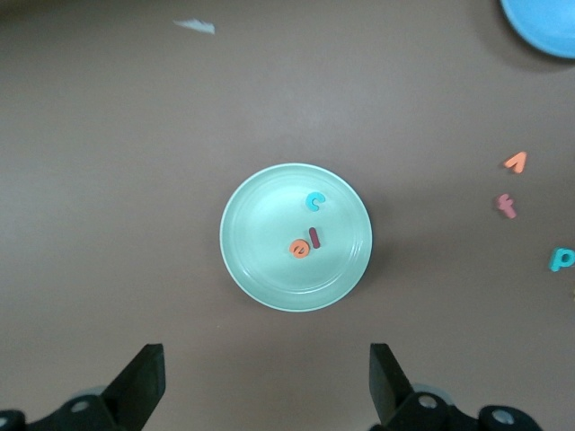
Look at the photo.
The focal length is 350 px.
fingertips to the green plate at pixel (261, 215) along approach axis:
30.8 cm
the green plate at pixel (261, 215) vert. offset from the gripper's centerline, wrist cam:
4.0 cm up
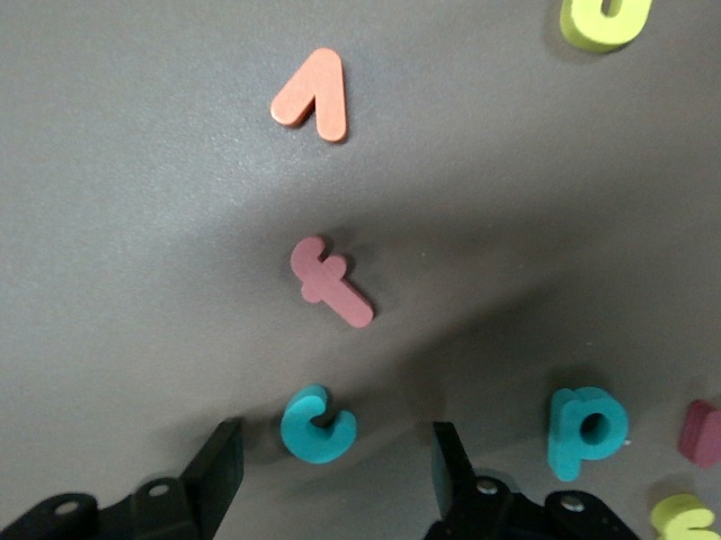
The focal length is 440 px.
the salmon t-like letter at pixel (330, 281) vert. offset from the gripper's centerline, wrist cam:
6.2 cm up
